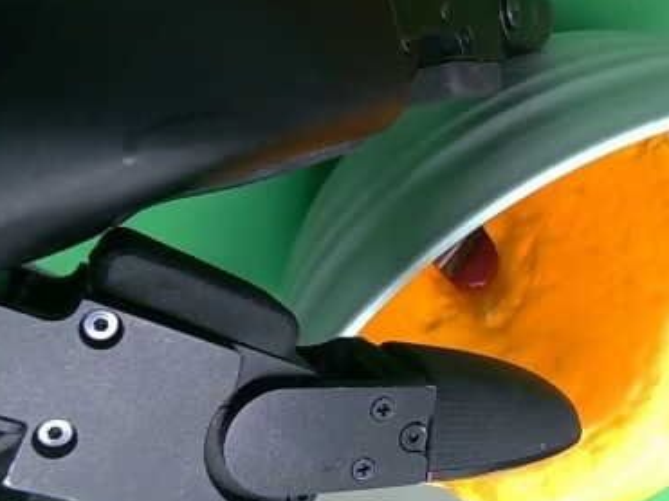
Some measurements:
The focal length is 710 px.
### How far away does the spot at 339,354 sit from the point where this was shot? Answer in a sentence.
By my estimate, the spot at 339,354 is 4.9 inches from the camera.

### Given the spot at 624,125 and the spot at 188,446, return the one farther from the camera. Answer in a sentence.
Between the spot at 624,125 and the spot at 188,446, the more distant from the lens is the spot at 624,125.

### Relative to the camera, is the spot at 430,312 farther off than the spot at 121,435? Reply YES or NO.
YES.

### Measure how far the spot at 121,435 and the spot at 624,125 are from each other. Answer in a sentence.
Measured point to point, the spot at 121,435 and the spot at 624,125 are 4.4 inches apart.

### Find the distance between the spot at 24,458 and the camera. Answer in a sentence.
Along the camera's viewing axis, the spot at 24,458 is 3.9 inches out.

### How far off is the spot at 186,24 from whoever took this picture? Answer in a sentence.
Relative to the camera, the spot at 186,24 sits at a depth of 3.2 inches.

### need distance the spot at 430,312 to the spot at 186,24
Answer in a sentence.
The direct distance between the spot at 430,312 and the spot at 186,24 works out to 5.3 inches.

